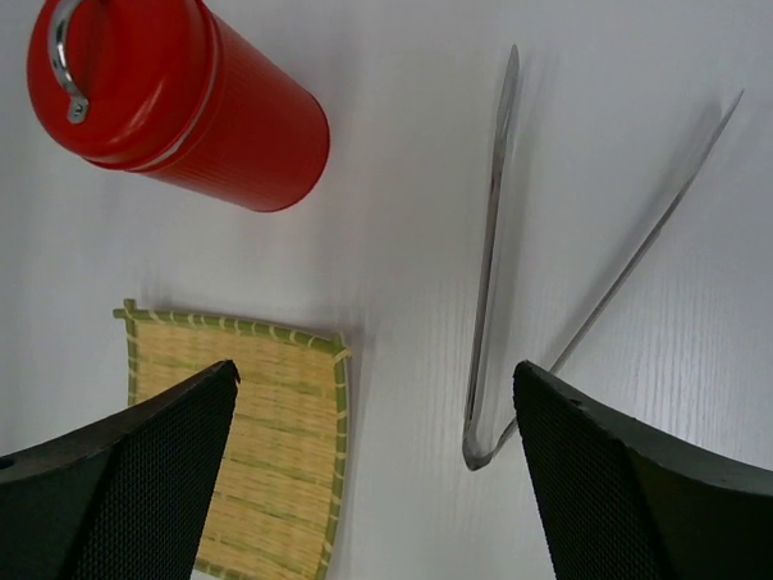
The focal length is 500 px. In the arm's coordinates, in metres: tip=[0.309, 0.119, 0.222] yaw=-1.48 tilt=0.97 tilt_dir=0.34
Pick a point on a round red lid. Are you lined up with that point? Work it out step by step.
Round red lid: at (135, 46)
Spot straight below the gripper: (478, 345)
Gap right in the picture ~ -0.139 m
Gap up in the picture ~ 0.147 m
Picture right, in the arm's axes = (cos(yaw), sin(yaw)) = (cos(-1.48), sin(-1.48)) = (0.091, -0.996)
Picture up, in the arm's axes = (-sin(yaw), cos(yaw)) = (0.996, 0.091)
Move = gap right * picture right + gap up * picture up = -0.139 * (0.091, -0.996) + 0.147 * (0.996, 0.091) = (0.134, 0.152) m
Target = tip + move = (0.309, 0.119) + (0.134, 0.152) = (0.443, 0.271) m
Length of the move = sqrt(0.134**2 + 0.152**2) = 0.203 m
Lined up (within 0.02 m)? 0.203 >= 0.02, so no
